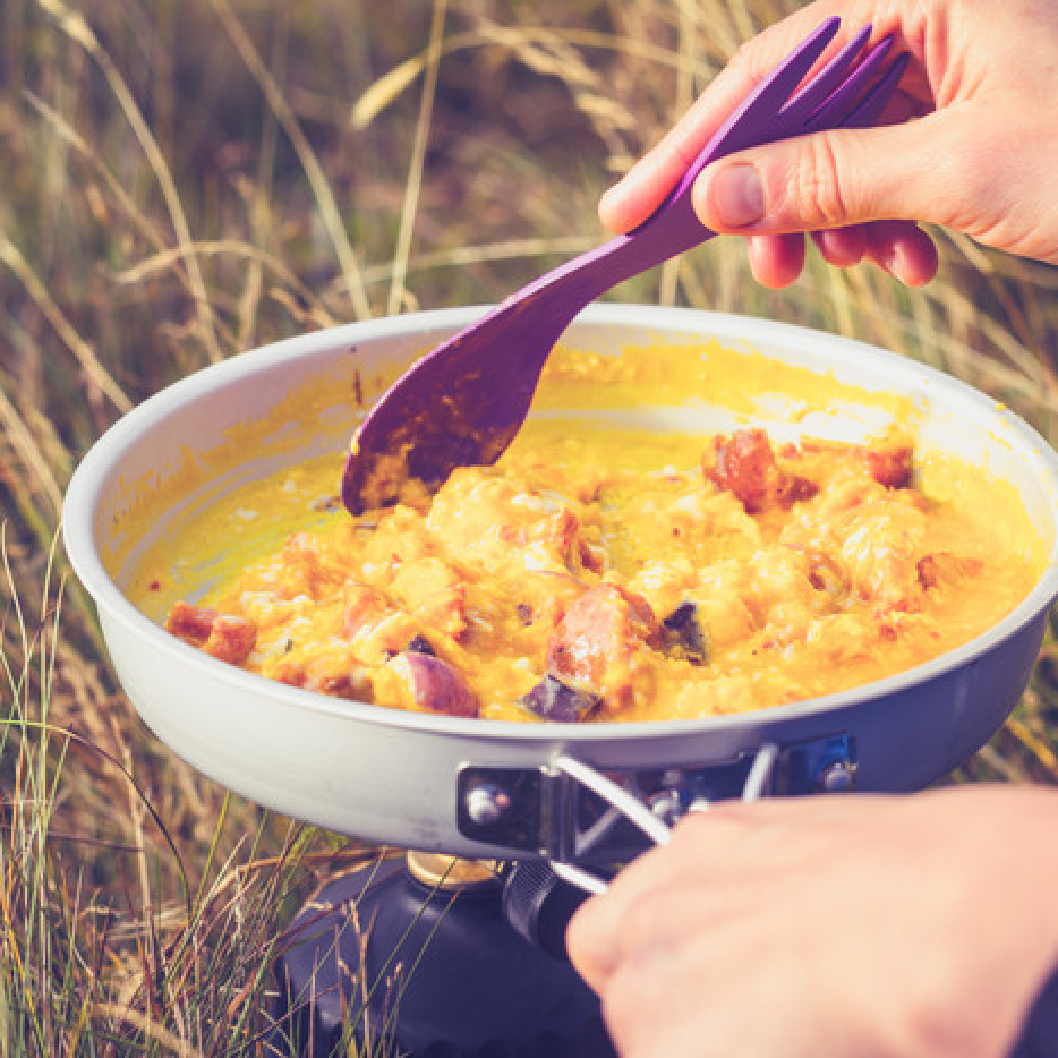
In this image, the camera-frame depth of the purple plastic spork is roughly 45.9 cm.
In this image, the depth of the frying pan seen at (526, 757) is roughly 34.8 cm.
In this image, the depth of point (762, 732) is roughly 34.9 cm.
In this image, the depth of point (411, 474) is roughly 46.7 cm.
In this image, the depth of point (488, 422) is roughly 47.1 cm.
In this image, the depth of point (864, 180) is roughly 43.7 cm.
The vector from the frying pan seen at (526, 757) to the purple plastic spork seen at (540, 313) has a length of 13.9 cm.
